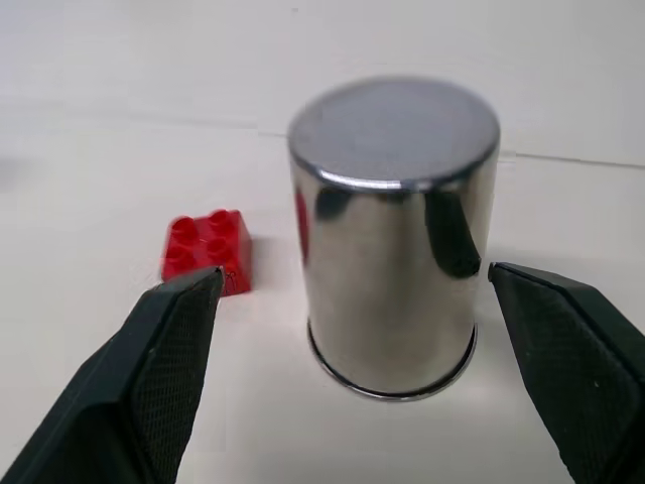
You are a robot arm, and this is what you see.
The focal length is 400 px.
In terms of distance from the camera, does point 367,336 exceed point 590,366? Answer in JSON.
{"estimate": true}
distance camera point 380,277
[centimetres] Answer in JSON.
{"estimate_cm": 9.3}
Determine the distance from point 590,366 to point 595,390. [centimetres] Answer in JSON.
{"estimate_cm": 0.4}
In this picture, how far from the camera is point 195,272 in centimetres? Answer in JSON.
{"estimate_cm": 9.4}
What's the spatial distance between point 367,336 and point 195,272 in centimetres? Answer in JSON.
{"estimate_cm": 4.6}
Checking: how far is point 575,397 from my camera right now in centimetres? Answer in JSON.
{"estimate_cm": 6.8}
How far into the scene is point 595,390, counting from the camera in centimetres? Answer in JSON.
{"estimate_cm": 6.4}
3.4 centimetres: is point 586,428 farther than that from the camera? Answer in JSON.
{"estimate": true}
